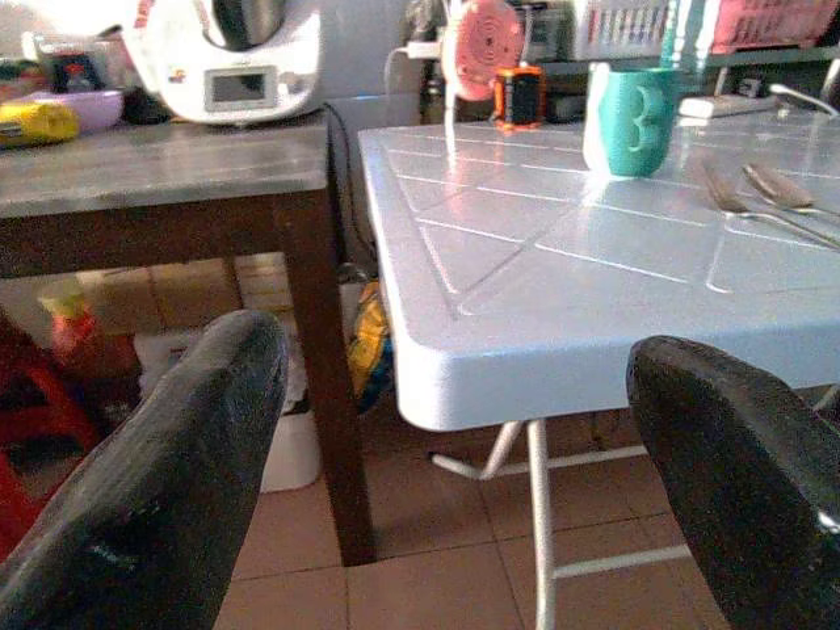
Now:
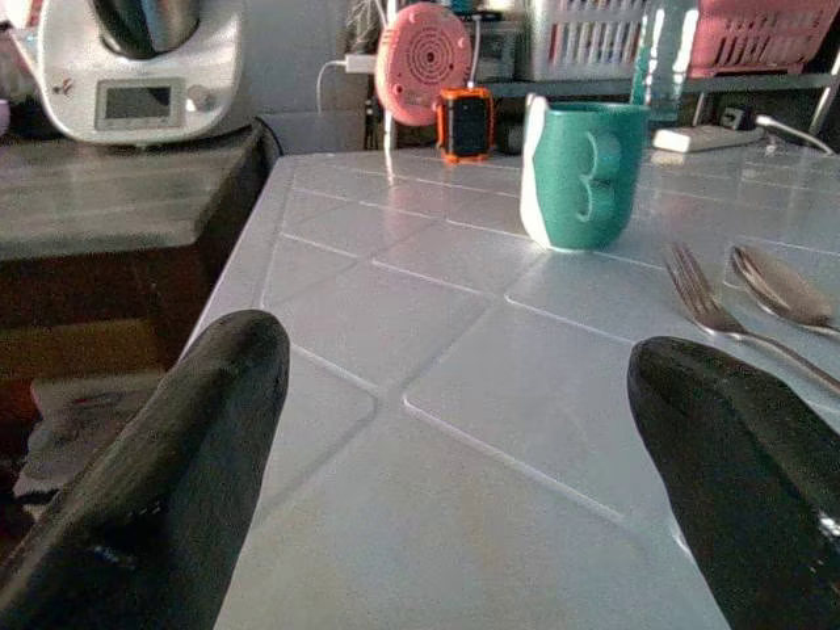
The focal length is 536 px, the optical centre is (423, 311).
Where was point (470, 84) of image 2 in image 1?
[523, 64]
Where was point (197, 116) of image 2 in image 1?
[288, 98]
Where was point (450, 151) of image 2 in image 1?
[508, 120]
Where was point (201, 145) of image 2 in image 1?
[288, 123]
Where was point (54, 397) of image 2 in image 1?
[156, 348]
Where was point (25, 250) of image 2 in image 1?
[200, 194]
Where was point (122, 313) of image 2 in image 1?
[262, 247]
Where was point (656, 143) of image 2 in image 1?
[682, 111]
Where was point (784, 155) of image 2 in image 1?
[795, 117]
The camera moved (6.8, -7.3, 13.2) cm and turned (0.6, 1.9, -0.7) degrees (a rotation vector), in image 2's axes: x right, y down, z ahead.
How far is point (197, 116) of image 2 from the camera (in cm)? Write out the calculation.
In image 1: (288, 98)
Lens distortion: small
Corrected for the turn = (288, 98) rotated by (-0.6, -1.9, 0.7) degrees = (272, 101)
Parallax in x = 272 − 197 = 75 px
Pixels from centre = 272 − 423 = -151 px
Depth = (focal length × move right − pixels from centre × move ahead) ÷ parallax = (536 × 6.8 − (-151) × 13.2) ÷ 75 = (3644.8 − (-1993.2)) ÷ 75 = 5638 ÷ 75 = 75.2 cm
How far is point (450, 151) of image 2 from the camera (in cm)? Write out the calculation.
In image 1: (508, 120)
Lens distortion: small
Corrected for the turn = (508, 120) rotated by (-0.6, -1.9, 0.7) degrees = (492, 128)
Parallax in x = 492 − 450 = 42 px
Pixels from centre = 492 − 423 = 69 px
Depth = (focal length × move right − pixels from centre × move ahead) ÷ parallax = (536 × 6.8 − 69 × 13.2) ÷ 42 = (3644.8 − 910.8) ÷ 42 = 2734 ÷ 42 = 65.1 cm
